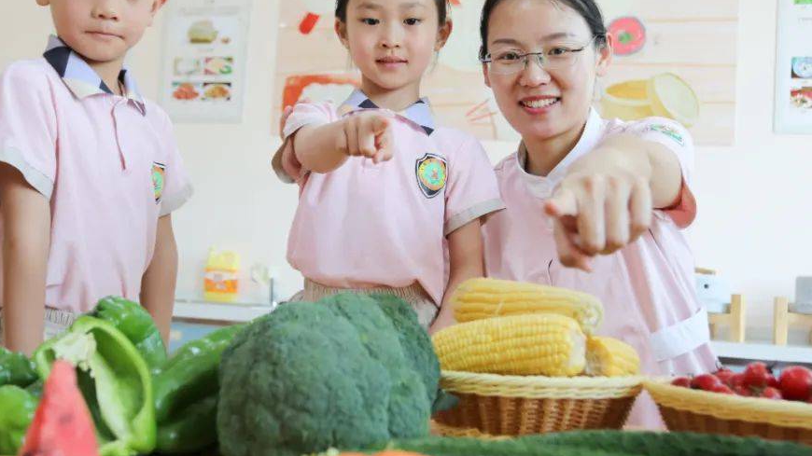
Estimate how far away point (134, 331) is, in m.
0.94
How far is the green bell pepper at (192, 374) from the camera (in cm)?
90.0
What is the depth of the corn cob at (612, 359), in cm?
104.2
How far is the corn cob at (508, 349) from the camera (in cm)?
99.8
